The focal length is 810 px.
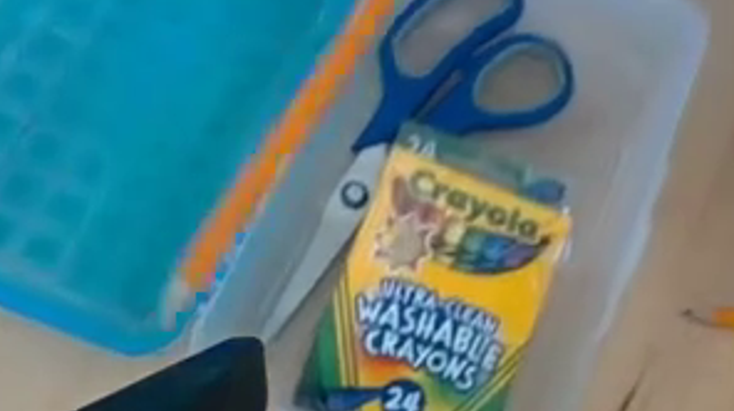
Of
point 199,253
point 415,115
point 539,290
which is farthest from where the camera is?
point 415,115

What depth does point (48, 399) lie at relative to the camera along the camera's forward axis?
30.6 cm

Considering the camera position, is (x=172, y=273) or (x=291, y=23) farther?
(x=291, y=23)

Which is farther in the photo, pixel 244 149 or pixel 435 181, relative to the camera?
pixel 244 149

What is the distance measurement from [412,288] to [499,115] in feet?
0.294

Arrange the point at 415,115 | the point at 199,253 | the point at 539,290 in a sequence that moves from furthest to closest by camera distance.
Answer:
1. the point at 415,115
2. the point at 199,253
3. the point at 539,290

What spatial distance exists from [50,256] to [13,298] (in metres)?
0.029

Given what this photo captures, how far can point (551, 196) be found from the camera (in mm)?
319

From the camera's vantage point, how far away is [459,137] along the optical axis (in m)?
0.334

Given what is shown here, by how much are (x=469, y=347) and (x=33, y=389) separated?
0.523ft

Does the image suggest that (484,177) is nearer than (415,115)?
Yes

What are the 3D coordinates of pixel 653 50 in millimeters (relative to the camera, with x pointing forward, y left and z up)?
(346, -127, 69)

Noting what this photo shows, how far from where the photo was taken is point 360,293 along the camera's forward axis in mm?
284

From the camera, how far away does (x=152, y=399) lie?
91 millimetres

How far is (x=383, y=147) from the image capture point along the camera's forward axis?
32.7 cm

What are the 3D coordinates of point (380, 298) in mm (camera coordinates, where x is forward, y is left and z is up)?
(284, -6, -33)

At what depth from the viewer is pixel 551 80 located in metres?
0.342

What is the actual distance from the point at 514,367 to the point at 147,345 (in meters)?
0.128

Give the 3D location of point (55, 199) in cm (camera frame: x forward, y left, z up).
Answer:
(31.4, 11.3, 0.2)

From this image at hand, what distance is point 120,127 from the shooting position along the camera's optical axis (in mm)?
324

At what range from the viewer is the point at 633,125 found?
13.50 inches

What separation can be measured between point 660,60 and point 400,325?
172mm

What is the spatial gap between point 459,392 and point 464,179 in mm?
77
